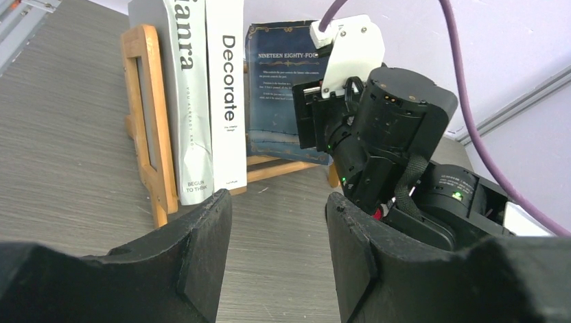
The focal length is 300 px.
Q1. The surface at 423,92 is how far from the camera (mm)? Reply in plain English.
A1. Seen from the camera, the surface at 423,92 lies at a depth of 218 mm.

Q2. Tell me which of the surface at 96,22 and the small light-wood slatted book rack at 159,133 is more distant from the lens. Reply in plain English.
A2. Between the surface at 96,22 and the small light-wood slatted book rack at 159,133, the one lying at greater depth is the surface at 96,22.

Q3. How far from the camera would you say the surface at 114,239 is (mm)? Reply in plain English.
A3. The camera sees the surface at 114,239 at a depth of 386 mm.

